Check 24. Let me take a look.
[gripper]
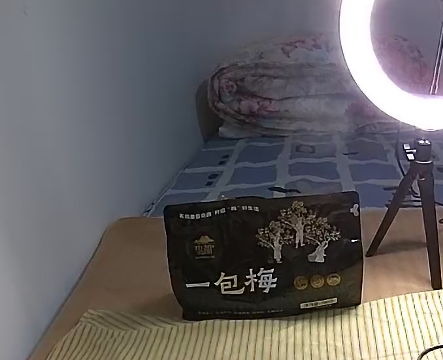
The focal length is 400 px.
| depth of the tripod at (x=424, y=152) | 46.9 cm |
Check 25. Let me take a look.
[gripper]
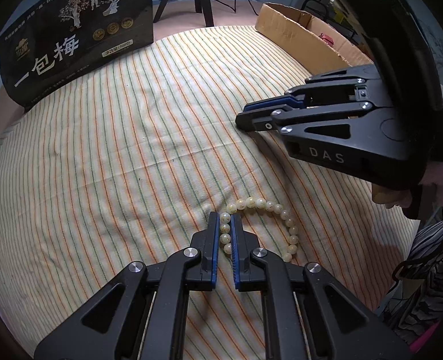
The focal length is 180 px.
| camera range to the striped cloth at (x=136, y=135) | 13.2 cm |
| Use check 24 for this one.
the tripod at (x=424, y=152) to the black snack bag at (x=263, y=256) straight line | 24.4 cm |
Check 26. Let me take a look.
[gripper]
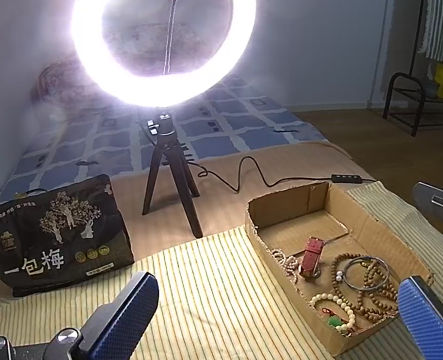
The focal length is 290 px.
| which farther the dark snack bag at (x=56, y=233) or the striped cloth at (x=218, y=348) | The dark snack bag |
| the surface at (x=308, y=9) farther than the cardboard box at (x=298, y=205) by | 106.9 cm |
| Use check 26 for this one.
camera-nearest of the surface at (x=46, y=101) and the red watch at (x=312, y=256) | The red watch at (x=312, y=256) |
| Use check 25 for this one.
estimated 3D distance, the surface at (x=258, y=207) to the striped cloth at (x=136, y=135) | 11.3 cm |
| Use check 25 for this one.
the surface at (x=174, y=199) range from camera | 12.1 cm |
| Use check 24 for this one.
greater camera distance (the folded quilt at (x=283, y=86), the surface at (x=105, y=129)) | The folded quilt at (x=283, y=86) |
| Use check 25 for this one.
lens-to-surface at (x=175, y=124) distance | 14.0 cm |
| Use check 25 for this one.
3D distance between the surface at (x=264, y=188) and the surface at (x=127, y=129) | 12.5 cm |
